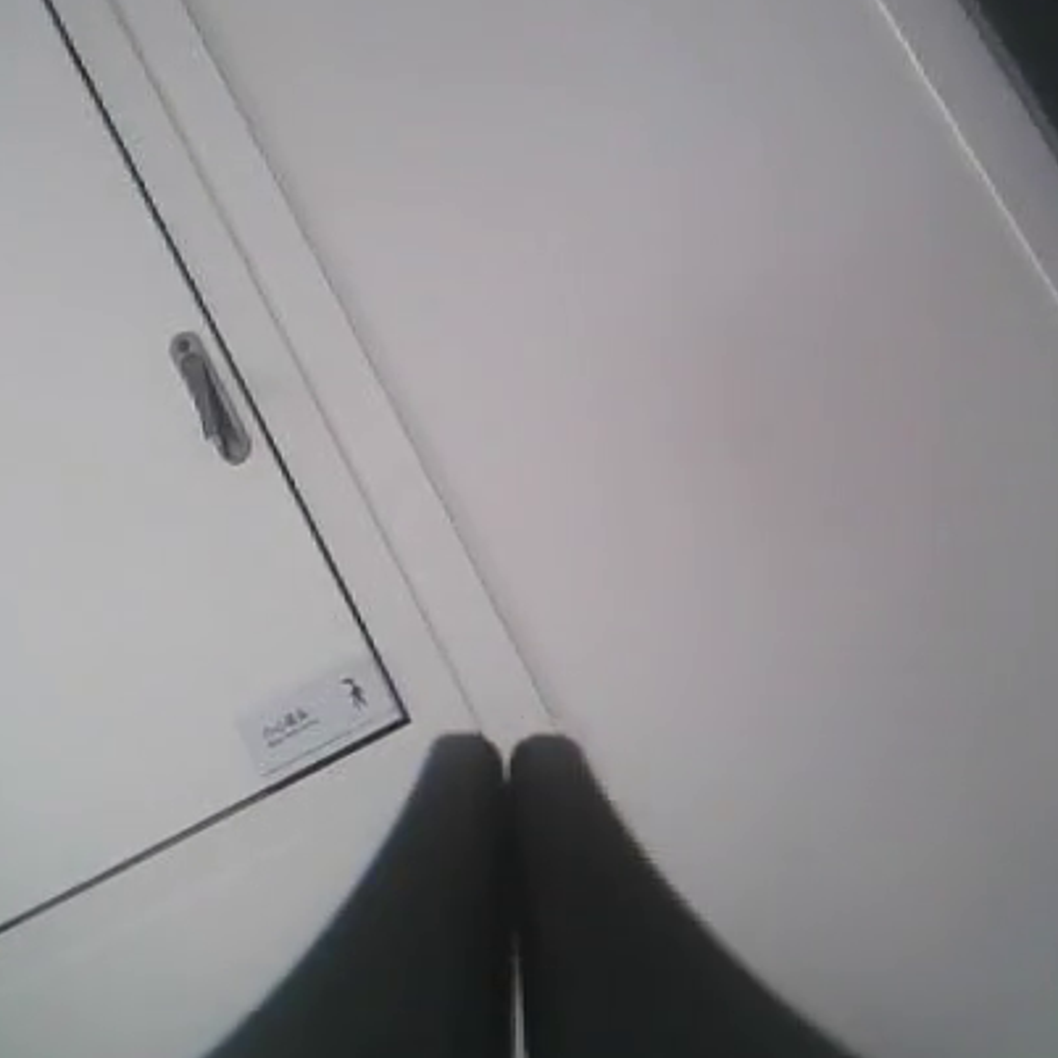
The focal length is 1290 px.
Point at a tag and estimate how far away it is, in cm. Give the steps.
Pixel: (332, 711)
Edges: (252, 752), (386, 685)
Apparent size = √((386 − 252)² + (752 − 685)²) = 150 px
Physical size ≈ 10.0 cm
Distance from the camera = focal length × physical size / apparent size = 1290 × 10.0 / 150 = 86.0 cm
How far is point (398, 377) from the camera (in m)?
0.902
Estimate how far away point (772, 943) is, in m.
0.833
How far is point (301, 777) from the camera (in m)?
0.870
